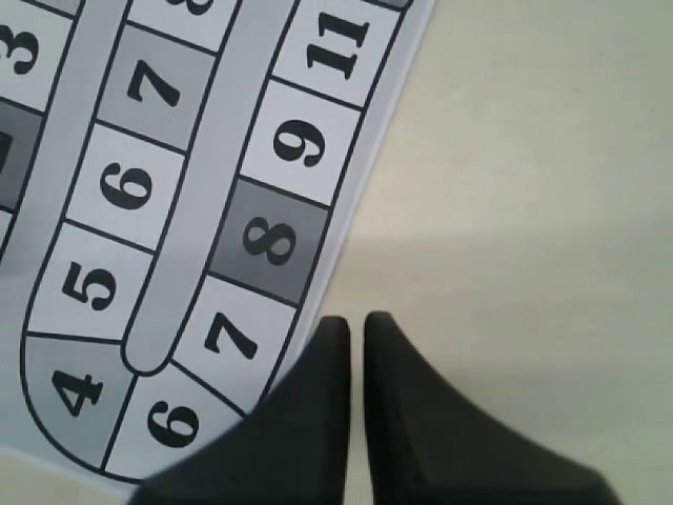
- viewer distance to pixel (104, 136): 23 cm
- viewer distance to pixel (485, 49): 23 cm
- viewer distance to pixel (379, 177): 23 cm
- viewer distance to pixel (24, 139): 23 cm
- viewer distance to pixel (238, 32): 23 cm
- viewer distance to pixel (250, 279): 23 cm
